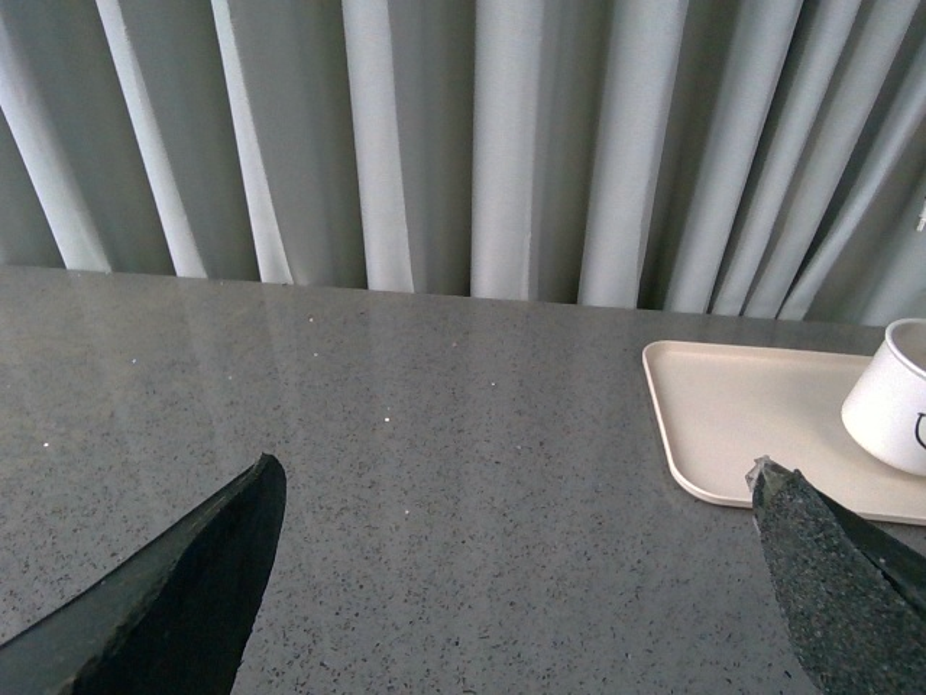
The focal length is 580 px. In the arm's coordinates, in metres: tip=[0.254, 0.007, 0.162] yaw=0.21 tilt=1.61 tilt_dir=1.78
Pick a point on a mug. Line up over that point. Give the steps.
Mug: at (886, 404)
Spot straight below the gripper: below the picture
Error right in the picture ≈ 0.309 m
Error up in the picture ≈ 0.276 m
Picture right, in the arm's axes = (cos(yaw), sin(yaw)) = (cos(0.21), sin(0.21)) = (0.978, 0.208)
Picture up, in the arm's axes = (-sin(yaw), cos(yaw)) = (-0.208, 0.978)
Move = error right × picture right + error up × picture up = 0.309 × (0.978, 0.208) + 0.276 × (-0.208, 0.978) = (0.245, 0.334) m
New position = tip + move = (0.254, 0.007) + (0.245, 0.334) = (0.499, 0.341) m
Length of the move = √(0.245² + 0.334²) = 0.414 m
Lined up already (within 0.02 m)? 0.414 ≥ 0.02, so no
